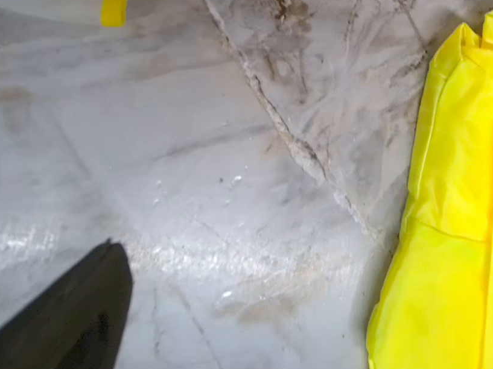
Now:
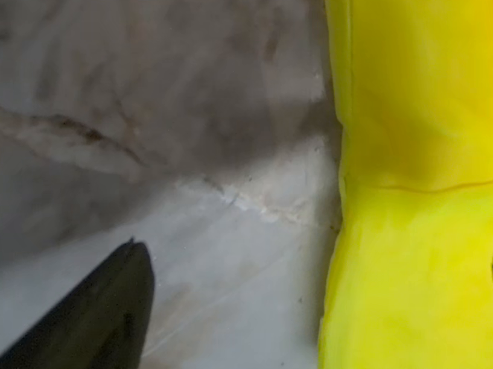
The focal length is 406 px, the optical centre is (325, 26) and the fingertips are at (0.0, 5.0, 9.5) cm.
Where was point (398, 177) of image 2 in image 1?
[433, 221]
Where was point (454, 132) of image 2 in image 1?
[464, 206]
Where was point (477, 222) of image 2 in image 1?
[466, 263]
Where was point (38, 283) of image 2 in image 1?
[266, 220]
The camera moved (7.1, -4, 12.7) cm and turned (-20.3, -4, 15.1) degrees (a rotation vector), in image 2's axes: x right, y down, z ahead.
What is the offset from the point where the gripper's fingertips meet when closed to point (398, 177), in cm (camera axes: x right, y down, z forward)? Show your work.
In image 1: (433, 221)
Lens distortion: small, but non-square pixels can throw off triangulation
Depth by eye ≈ 10.5 cm
Right of the camera ≈ 1.9 cm
Down from the camera ≈ 3.7 cm
From the fingertips = (right, down, depth) - fingertips = (1.9, 3.7, 10.5) - (0.0, 5.0, 9.5) = (1.9, -1.3, 1.0) cm
Would closing now pinch that exact spot? maybe
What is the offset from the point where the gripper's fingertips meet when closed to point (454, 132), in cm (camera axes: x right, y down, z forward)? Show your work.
In image 1: (464, 206)
Lens distortion: small, but non-square pixels can throw off triangulation
Depth by eye ≈ 10.0 cm
Right of the camera = (x - centre x) · depth / focal length = (454 - 325) · 10.0 / 406 = 3.2 cm
Down from the camera = (y - centre y) · depth / focal length = (132 - 26) · 10.0 / 406 = 2.6 cm
From the fingertips = (right, down, depth) - fingertips = (3.2, 2.6, 10.0) - (0.0, 5.0, 9.5) = (3.2, -2.4, 0.5) cm
Would closing now pinch that exact spot? no
